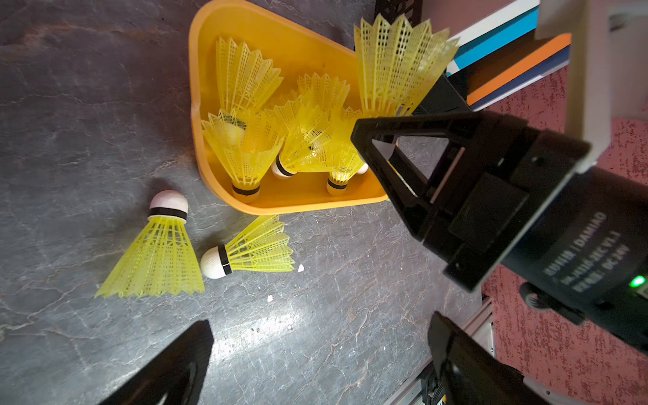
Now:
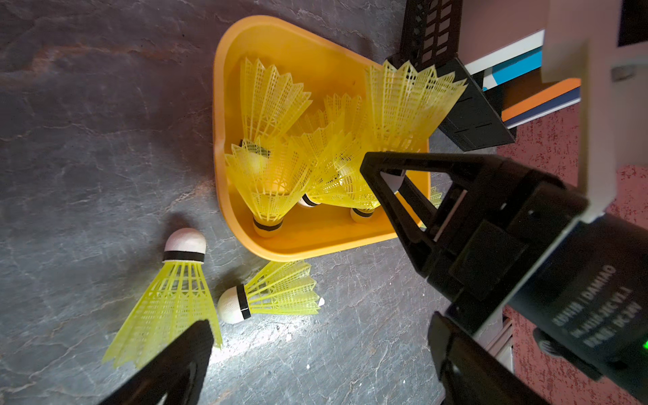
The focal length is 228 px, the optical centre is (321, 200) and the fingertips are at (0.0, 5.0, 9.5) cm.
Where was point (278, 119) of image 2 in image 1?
[251, 93]
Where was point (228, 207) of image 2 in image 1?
[207, 169]
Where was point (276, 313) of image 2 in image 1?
[256, 271]
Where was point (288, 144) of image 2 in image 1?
[261, 116]
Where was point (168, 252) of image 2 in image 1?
[152, 209]
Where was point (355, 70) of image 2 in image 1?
[325, 53]
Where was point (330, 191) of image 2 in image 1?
[304, 161]
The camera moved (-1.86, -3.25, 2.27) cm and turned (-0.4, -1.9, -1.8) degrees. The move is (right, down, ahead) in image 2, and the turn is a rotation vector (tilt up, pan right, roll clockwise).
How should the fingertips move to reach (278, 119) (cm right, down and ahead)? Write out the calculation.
Match in image 1: (251, 93)
Lens distortion: small, but non-square pixels can throw off triangulation
Estimated depth ≈ 18.4 cm
Right of the camera ≈ -3.5 cm
Down from the camera ≈ -6.1 cm
From the fingertips = (right, down, depth) - fingertips = (-3.5, -6.1, 18.4) - (0.0, 5.0, 9.5) = (-3.5, -11.1, 8.9) cm
Between the fingers? no
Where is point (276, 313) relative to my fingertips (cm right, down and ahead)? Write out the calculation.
Match in image 1: (256, 271)
Lens distortion: small
With the camera's turn undone = (256, 271) rotated by (0.4, 1.9, 1.8) degrees = (262, 267)
Disparity in y = 267 - 313 = -46 px
Pixels from centre = 267 - 200 = 67 px
Depth = (focal length · move down - pixels from centre · move ahead) / disparity = (228 · (-3.25) - 67 · 2.27) / (-46) = (-741 - 152.09) / (-46) = -893.09 / (-46) = 19.4 cm
Right of the camera ≈ -3.8 cm
Down from the camera ≈ 9.0 cm
From the fingertips = (right, down, depth) - fingertips = (-3.8, 9.0, 19.4) - (0.0, 5.0, 9.5) = (-3.8, 4.0, 9.9) cm
Between the fingers? no
